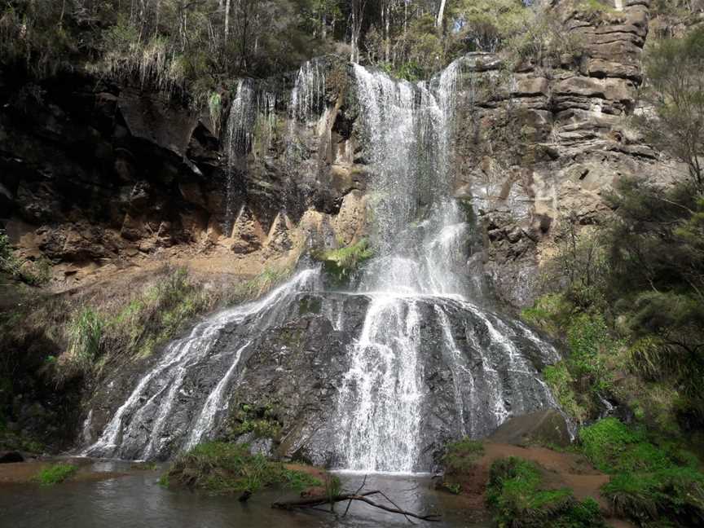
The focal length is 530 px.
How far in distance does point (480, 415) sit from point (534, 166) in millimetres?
13826

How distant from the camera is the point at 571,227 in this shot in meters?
19.8

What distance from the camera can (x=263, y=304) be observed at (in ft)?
56.5

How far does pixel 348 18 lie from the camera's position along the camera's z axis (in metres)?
32.2

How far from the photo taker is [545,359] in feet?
45.6

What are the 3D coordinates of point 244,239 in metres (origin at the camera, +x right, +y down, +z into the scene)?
(-4.47, -1.00, 21.91)

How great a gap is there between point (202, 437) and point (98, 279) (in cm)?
1030

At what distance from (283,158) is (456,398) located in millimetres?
14072

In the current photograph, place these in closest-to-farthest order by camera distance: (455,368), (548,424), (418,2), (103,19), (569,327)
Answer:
1. (548,424)
2. (455,368)
3. (569,327)
4. (103,19)
5. (418,2)

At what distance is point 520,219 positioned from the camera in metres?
21.4

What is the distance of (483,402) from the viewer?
12148mm

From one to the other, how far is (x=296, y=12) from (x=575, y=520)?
29960 mm

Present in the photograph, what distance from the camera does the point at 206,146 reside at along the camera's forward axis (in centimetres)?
2127

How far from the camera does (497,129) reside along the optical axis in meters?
23.6

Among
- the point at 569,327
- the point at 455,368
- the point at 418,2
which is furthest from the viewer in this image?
the point at 418,2

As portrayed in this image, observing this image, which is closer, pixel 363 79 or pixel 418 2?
pixel 363 79

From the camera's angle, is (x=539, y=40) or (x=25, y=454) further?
(x=539, y=40)

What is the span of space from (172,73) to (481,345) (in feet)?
51.3

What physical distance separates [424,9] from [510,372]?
1073 inches

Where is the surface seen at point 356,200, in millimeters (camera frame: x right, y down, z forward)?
(193, -2754, 22766)

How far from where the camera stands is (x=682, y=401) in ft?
34.6

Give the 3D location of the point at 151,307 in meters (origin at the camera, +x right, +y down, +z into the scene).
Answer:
(-6.28, 1.36, 16.53)

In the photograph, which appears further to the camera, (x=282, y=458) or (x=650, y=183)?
(x=650, y=183)
